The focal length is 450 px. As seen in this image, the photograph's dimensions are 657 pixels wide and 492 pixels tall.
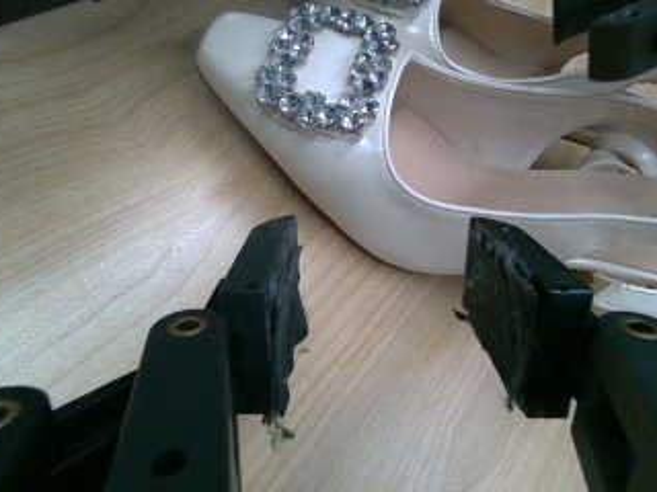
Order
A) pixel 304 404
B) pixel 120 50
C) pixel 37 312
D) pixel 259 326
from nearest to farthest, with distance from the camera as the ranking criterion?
pixel 259 326
pixel 37 312
pixel 304 404
pixel 120 50

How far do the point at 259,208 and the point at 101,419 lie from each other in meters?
0.11

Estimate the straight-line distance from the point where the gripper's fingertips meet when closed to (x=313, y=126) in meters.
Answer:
0.06

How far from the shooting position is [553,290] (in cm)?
7.3

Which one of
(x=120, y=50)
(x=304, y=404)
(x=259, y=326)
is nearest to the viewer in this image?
(x=259, y=326)

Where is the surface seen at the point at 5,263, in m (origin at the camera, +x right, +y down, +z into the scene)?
(-0.093, 0.005, 0.130)

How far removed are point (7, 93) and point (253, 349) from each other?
135 mm

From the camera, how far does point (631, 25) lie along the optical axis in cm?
13.7

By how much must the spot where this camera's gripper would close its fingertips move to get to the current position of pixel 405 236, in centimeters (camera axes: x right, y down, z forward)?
(1.5, -0.5, 5.0)

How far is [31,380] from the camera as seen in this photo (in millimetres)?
122

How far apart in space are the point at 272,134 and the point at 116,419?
0.11 metres

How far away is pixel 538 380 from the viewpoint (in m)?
0.08

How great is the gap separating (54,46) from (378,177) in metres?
0.12

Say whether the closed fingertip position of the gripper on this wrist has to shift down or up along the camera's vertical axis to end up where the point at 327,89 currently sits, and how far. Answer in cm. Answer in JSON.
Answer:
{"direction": "up", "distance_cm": 5.4}

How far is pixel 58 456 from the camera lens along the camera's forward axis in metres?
0.06

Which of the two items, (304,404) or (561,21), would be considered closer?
(304,404)

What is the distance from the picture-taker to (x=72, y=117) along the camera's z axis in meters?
0.15

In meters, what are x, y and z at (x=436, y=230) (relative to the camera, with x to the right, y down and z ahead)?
(0.038, -0.005, 0.157)

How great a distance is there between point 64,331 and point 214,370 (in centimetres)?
9.0

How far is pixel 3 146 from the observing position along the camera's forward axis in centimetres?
14.1

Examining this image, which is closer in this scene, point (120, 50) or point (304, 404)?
point (304, 404)

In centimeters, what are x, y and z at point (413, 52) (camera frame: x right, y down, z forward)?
(3.3, -7.5, 17.1)

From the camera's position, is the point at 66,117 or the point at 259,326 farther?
the point at 66,117

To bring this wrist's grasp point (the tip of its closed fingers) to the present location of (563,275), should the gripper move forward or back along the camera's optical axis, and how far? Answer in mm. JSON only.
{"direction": "back", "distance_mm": 33}

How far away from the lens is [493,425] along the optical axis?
0.575ft

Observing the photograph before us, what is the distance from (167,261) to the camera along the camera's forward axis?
5.83 inches

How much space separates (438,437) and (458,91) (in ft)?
0.45
